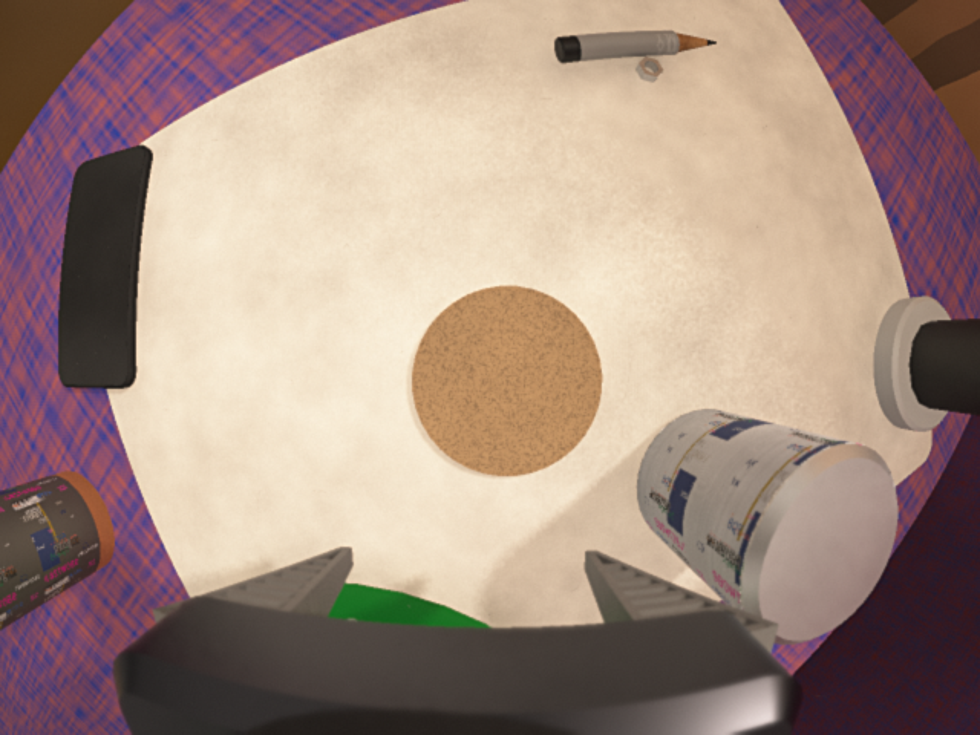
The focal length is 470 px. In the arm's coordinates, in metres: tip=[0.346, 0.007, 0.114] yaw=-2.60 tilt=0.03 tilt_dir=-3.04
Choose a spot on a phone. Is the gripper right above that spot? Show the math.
Phone: at (103, 270)
Spot straight below the gripper: (469, 489)
Offset right in the image ≈ -0.214 m
Offset up in the image ≈ 0.114 m
Image right, in the arm's axes = (cos(yaw), sin(yaw)) = (cos(-2.60), sin(-2.60)) = (-0.857, -0.516)
Image up, in the arm's axes = (-sin(yaw), cos(yaw)) = (0.516, -0.857)
Move = offset right × image right + offset up × image up = -0.214 × (-0.857, -0.516) + 0.114 × (0.516, -0.857) = (0.242, 0.013) m
New position = tip + move = (0.346, 0.007) + (0.242, 0.013) = (0.588, 0.020) m
Distance to move = √(0.242² + 0.013²) = 0.242 m
Lined up (within 0.02 m)? 0.242 ≥ 0.02, so no
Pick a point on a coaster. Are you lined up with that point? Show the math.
Coaster: at (507, 380)
Spot straight below the gripper: (469, 489)
Offset right in the image ≈ 0.017 m
Offset up in the image ≈ 0.054 m
Image right, in the arm's axes = (cos(yaw), sin(yaw)) = (cos(-2.60), sin(-2.60)) = (-0.857, -0.516)
Image up, in the arm's axes = (-sin(yaw), cos(yaw)) = (0.516, -0.857)
Move = offset right × image right + offset up × image up = 0.017 × (-0.857, -0.516) + 0.054 × (0.516, -0.857) = (0.013, -0.055) m
New position = tip + move = (0.346, 0.007) + (0.013, -0.055) = (0.359, -0.048) m
Distance to move = √(0.013² + (-0.055)²) = 0.057 m
Lined up (within 0.02 m)? 0.057 ≥ 0.02, so no
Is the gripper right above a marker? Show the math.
Marker: at (623, 45)
Spot straight below the gripper: (469, 489)
Offset right in the image ≈ 0.078 m
Offset up in the image ≈ 0.233 m
Image right, in the arm's axes = (cos(yaw), sin(yaw)) = (cos(-2.60), sin(-2.60)) = (-0.857, -0.516)
Image up, in the arm's axes = (-sin(yaw), cos(yaw)) = (0.516, -0.857)
Move = offset right × image right + offset up × image up = 0.078 × (-0.857, -0.516) + 0.233 × (0.516, -0.857) = (0.053, -0.240) m
New position = tip + move = (0.346, 0.007) + (0.053, -0.240) = (0.399, -0.233) m
Distance to move = √(0.053² + (-0.240)²) = 0.246 m
Lined up (within 0.02 m)? 0.246 ≥ 0.02, so no
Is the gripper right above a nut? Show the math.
Nut: at (651, 66)
Spot straight below the gripper: (469, 489)
Offset right in the image ≈ 0.098 m
Offset up in the image ≈ 0.229 m
Image right, in the arm's axes = (cos(yaw), sin(yaw)) = (cos(-2.60), sin(-2.60)) = (-0.857, -0.516)
Image up, in the arm's axes = (-sin(yaw), cos(yaw)) = (0.516, -0.857)
Move = offset right × image right + offset up × image up = 0.098 × (-0.857, -0.516) + 0.229 × (0.516, -0.857) = (0.034, -0.247) m
New position = tip + move = (0.346, 0.007) + (0.034, -0.247) = (0.380, -0.240) m
Distance to move = √(0.034² + (-0.247)²) = 0.249 m
Lined up (within 0.02 m)? 0.249 ≥ 0.02, so no
